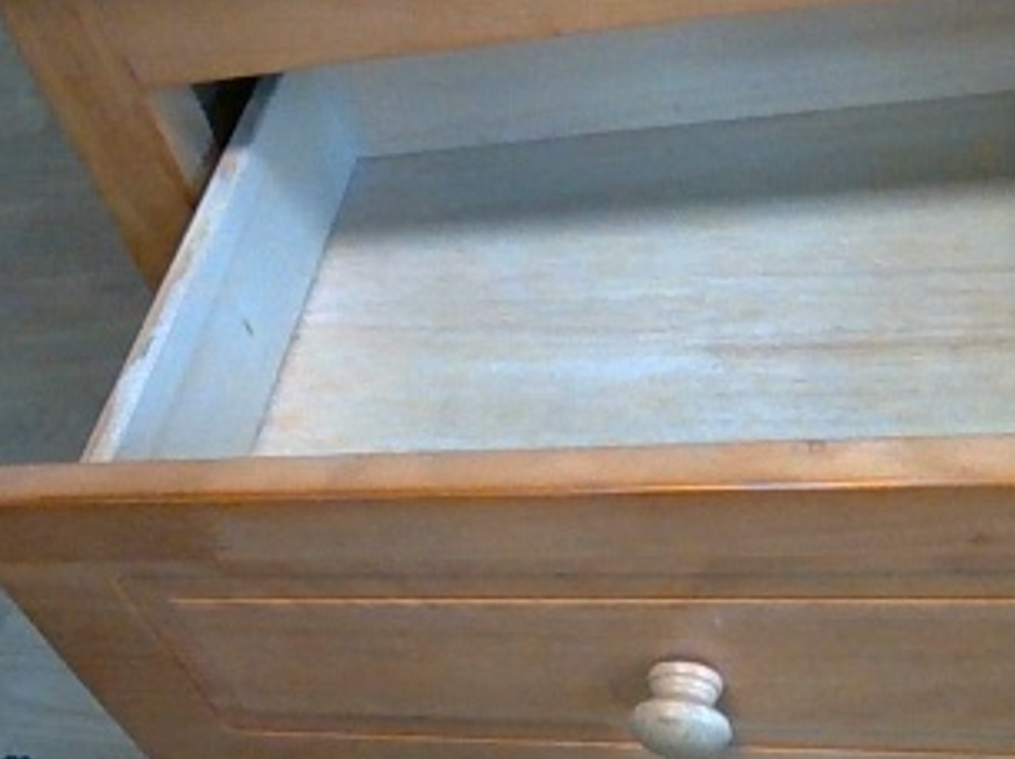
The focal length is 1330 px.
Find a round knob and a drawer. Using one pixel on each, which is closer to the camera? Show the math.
Round knob: at (683, 724), depth ≈ 31.3 cm
Drawer: at (920, 404), depth ≈ 40.8 cm
Depths: 31.3 < 40.8
Closer: round knob
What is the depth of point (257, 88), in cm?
48.8
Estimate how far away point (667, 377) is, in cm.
44.1
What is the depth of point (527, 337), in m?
0.47
